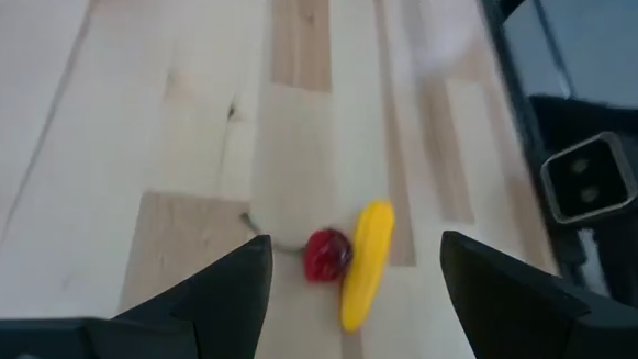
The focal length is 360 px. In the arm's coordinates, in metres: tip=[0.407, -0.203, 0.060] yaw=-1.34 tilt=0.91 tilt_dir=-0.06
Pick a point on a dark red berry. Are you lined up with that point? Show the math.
Dark red berry: at (326, 255)
Spot straight below the gripper: (297, 290)
Offset right in the picture ≈ 0.007 m
Offset up in the picture ≈ 0.013 m
Picture right, in the arm's axes = (cos(yaw), sin(yaw)) = (cos(-1.34), sin(-1.34)) = (0.229, -0.973)
Picture up, in the arm's axes = (-sin(yaw), cos(yaw)) = (0.973, 0.229)
Move = offset right × picture right + offset up × picture up = 0.007 × (0.229, -0.973) + 0.013 × (0.973, 0.229) = (0.014, -0.004) m
Target = tip + move = (0.407, -0.203) + (0.014, -0.004) = (0.421, -0.207) m
Distance to move = √(0.014² + (-0.004)²) = 0.015 m
Lined up (within 0.02 m)? 0.015 < 0.02, so yes
